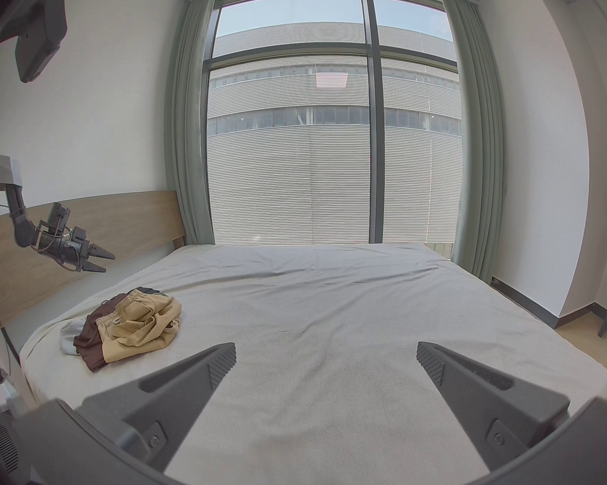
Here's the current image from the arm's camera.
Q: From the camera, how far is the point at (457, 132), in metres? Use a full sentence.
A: The camera sees the point at (457, 132) at a depth of 1.190 m.
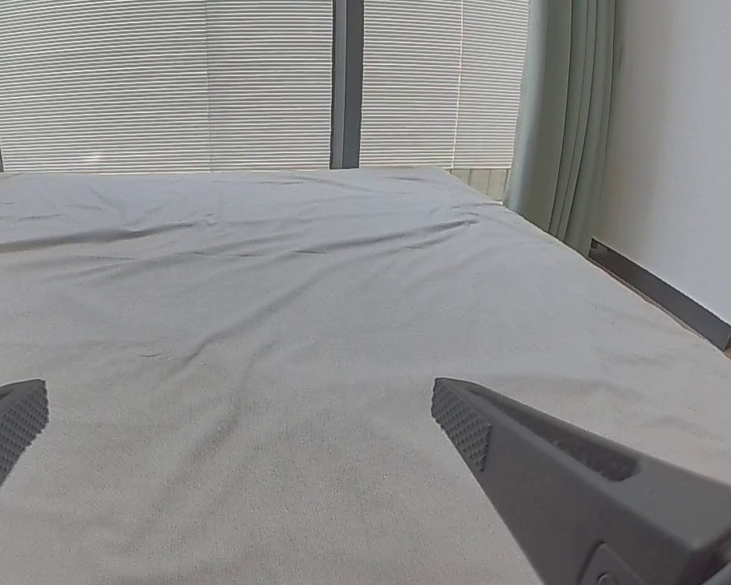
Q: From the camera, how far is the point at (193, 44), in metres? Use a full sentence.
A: The camera sees the point at (193, 44) at a depth of 1.212 m.
